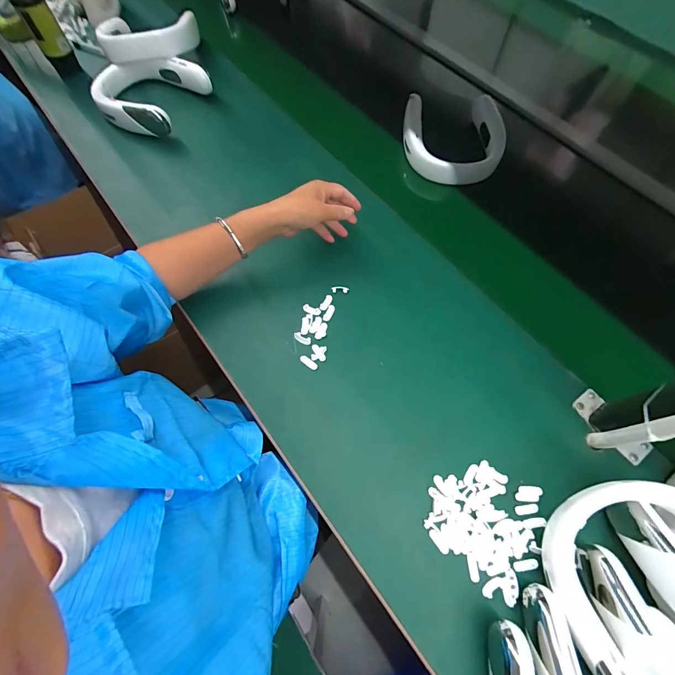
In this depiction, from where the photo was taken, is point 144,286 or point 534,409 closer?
point 144,286

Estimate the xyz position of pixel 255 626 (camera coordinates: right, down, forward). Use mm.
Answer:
(-62, 219, 259)

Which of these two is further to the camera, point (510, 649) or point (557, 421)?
point (557, 421)

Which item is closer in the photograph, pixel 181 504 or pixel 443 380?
pixel 181 504

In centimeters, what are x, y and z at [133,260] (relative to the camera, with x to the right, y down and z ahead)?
(-25.3, -9.6, 43.1)

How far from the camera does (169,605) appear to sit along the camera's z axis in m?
0.221

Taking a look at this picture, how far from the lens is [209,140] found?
2.282 feet

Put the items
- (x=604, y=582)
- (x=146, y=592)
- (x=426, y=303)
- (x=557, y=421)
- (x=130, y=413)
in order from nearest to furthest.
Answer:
(x=146, y=592) < (x=130, y=413) < (x=604, y=582) < (x=557, y=421) < (x=426, y=303)

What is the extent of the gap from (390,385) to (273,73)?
81.5cm

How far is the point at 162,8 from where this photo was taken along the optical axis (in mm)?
855

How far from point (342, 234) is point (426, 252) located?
142 millimetres

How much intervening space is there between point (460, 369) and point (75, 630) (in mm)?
463

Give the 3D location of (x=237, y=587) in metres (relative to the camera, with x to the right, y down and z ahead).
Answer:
(-0.079, 0.200, 0.274)

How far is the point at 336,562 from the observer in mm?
1071

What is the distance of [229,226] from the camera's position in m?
0.462

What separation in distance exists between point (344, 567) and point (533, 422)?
883 millimetres

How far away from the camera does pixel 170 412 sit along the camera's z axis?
321mm

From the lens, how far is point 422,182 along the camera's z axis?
2.257 feet

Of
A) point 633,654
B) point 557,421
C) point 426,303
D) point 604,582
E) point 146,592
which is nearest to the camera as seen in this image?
point 146,592

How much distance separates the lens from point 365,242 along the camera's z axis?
57.5 centimetres

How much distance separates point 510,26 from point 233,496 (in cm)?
191.6

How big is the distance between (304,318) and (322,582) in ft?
3.142

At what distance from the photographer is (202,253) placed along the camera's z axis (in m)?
0.470
